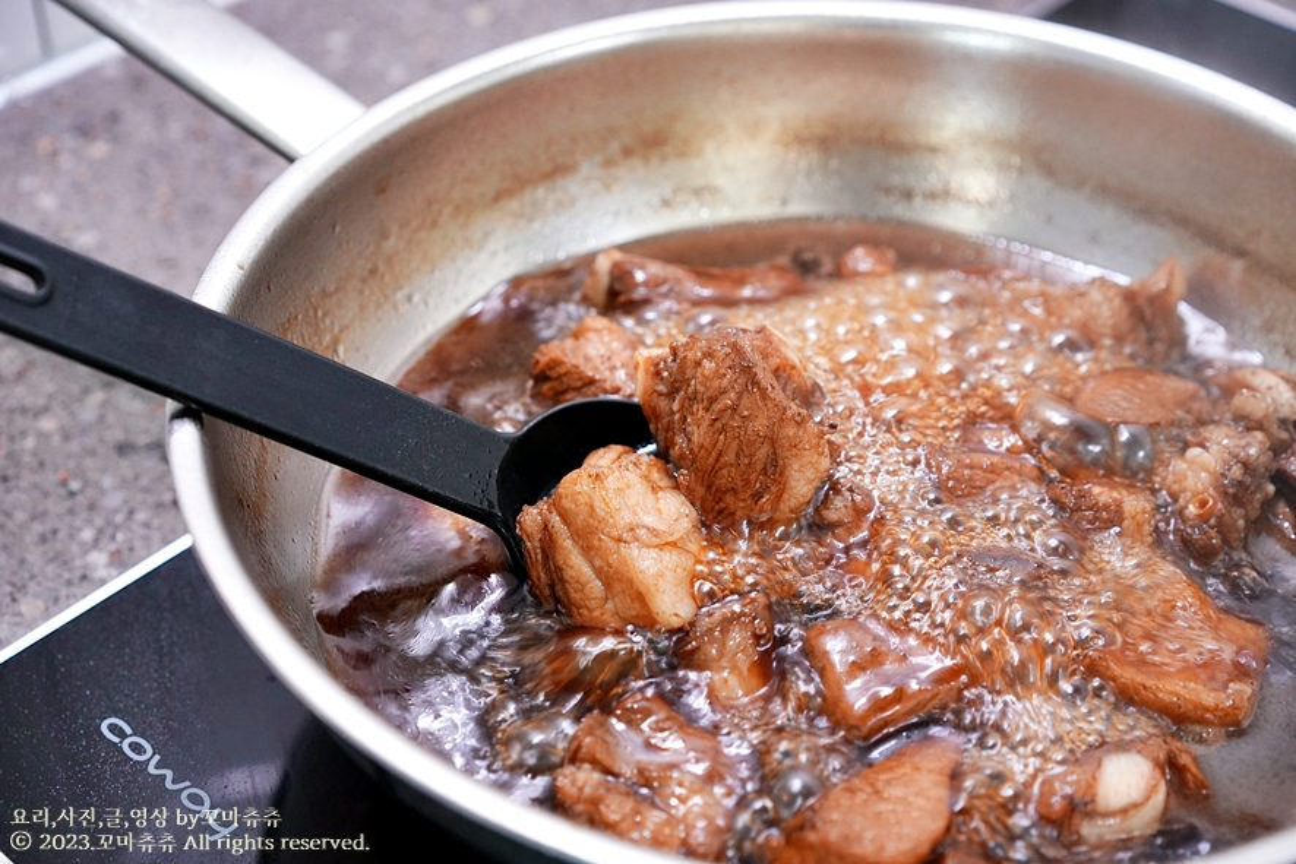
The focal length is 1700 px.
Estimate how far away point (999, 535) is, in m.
0.376
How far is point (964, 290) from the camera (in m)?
0.446
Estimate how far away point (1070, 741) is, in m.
0.341
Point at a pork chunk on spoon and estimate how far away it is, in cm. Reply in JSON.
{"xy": [736, 424], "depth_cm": 36.6}
